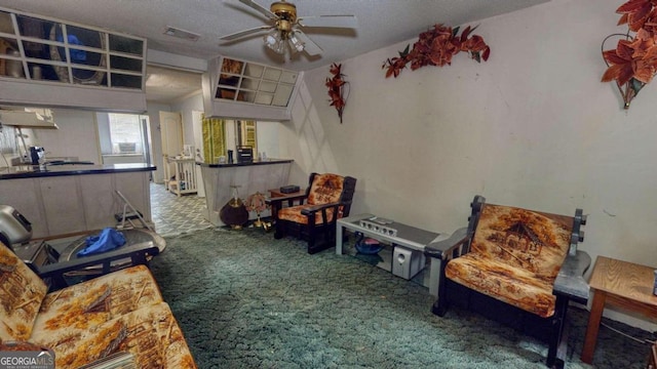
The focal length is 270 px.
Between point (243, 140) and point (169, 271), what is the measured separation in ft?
11.7

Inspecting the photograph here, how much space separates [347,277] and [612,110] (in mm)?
2456

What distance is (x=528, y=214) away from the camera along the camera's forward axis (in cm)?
214

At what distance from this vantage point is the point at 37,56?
269 cm

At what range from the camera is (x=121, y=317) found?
4.51 ft

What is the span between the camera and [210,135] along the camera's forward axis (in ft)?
20.0

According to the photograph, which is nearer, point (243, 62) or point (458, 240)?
point (458, 240)

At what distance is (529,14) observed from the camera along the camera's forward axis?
7.34 feet

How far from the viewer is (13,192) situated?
273 cm

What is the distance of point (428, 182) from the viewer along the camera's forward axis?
3.03 m

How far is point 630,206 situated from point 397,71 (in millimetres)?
2333

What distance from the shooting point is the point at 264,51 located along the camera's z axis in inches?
136

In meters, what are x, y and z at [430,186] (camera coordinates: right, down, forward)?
(1.13, 0.02, 3.01)

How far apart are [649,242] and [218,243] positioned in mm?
4027

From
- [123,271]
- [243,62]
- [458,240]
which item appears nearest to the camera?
[123,271]

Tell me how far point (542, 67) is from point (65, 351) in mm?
3492

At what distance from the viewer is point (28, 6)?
2.30 metres

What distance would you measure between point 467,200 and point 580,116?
3.57ft

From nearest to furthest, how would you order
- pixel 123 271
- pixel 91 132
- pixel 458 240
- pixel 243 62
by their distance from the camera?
pixel 123 271 → pixel 458 240 → pixel 243 62 → pixel 91 132

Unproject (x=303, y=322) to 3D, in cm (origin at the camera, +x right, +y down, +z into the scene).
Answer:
(-19, 102, 200)

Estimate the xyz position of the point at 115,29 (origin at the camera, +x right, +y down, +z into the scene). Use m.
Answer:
(-2.18, -1.59, 2.78)

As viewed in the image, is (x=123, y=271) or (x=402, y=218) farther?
(x=402, y=218)

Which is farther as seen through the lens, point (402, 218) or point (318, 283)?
point (402, 218)
